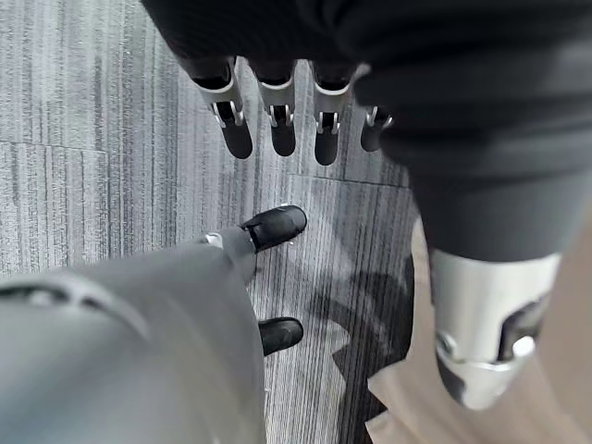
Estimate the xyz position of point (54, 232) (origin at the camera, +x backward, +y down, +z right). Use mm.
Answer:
(-566, 4, -505)

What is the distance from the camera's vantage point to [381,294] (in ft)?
2.012

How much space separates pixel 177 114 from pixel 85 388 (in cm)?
56.8

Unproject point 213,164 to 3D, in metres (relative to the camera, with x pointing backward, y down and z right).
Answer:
(-0.566, -0.134, -0.183)

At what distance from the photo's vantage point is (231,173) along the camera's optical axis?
1.869 feet

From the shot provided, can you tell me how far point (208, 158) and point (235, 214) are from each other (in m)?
0.123

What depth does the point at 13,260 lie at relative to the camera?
56.9 cm

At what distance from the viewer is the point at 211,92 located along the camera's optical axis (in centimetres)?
13.1

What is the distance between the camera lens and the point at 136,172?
0.560 m

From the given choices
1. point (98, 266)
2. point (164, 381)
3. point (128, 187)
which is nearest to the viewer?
point (164, 381)

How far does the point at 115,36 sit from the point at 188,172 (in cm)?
27.9

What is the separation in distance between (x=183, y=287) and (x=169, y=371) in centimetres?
6.2

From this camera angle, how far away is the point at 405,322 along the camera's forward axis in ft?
2.049

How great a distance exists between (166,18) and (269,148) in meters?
0.511

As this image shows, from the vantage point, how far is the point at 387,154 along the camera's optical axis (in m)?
0.062

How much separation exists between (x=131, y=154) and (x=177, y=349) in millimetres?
546

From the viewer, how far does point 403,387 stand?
0.374m

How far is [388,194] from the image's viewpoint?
1.928 ft

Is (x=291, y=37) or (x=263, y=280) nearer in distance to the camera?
(x=291, y=37)

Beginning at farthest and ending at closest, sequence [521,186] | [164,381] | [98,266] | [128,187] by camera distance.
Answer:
1. [128,187]
2. [98,266]
3. [164,381]
4. [521,186]

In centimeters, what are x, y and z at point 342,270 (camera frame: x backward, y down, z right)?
(-60.2, 8.6, 8.4)

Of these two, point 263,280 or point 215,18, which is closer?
point 215,18

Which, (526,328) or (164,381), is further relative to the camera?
(164,381)
